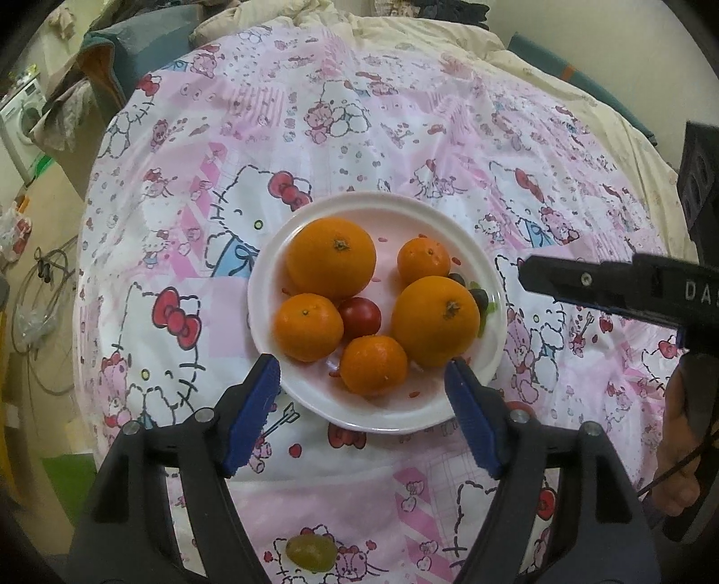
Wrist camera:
Looking at this photo, what's the depth of pixel (267, 274)? Report lengths in centimeters.
19.3 centimeters
Looking at this photo, what's the depth of the white plate at (387, 416)? Report lengths in centimeters.
16.2 centimeters
Looking at this photo, what's the depth of pixel (383, 241)? Report lengths in centimeters.
24.4 centimeters
